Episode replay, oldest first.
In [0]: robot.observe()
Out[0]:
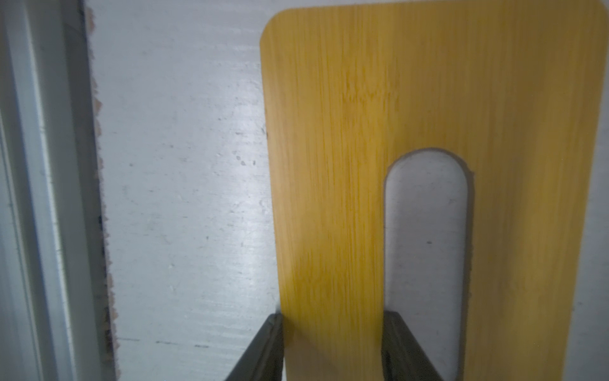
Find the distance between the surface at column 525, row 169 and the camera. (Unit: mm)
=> 78 millimeters.
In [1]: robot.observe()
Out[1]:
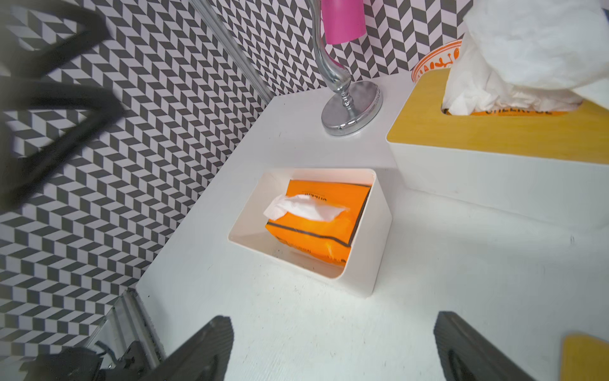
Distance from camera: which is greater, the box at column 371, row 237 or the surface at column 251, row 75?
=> The surface at column 251, row 75.
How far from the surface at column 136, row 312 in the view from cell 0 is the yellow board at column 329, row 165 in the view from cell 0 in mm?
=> 110 millimeters.
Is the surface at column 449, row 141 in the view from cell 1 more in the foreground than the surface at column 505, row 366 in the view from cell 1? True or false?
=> False.
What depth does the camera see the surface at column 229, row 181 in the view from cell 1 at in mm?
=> 609 millimeters.
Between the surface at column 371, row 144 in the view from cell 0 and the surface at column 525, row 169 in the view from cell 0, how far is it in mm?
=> 57 millimeters.
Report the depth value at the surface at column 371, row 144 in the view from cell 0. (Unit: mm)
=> 78 millimeters.
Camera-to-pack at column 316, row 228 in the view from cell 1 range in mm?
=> 267 millimeters.
